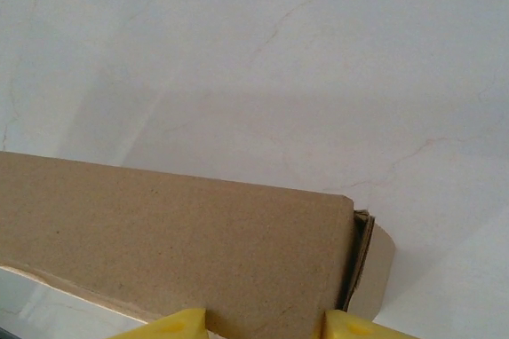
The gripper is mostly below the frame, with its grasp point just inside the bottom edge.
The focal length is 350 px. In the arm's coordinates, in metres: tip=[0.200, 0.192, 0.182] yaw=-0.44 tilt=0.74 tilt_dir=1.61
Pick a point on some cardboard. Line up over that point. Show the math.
Cardboard: at (148, 245)
Spot straight below the gripper: (267, 327)
Offset right in the image ≈ -0.046 m
Offset up in the image ≈ 0.023 m
Image right, in the arm's axes = (cos(yaw), sin(yaw)) = (cos(-0.44), sin(-0.44)) = (0.905, -0.426)
Image up, in the arm's axes = (-sin(yaw), cos(yaw)) = (0.426, 0.905)
Move = offset right × image right + offset up × image up = -0.046 × (0.905, -0.426) + 0.023 × (0.426, 0.905) = (-0.032, 0.040) m
Goal = tip + move = (0.200, 0.192) + (-0.032, 0.040) = (0.168, 0.232) m
Length of the move = √((-0.032)² + 0.040²) = 0.051 m
Lined up before moving (within 0.02 m)? 0.051 ≥ 0.02, so no
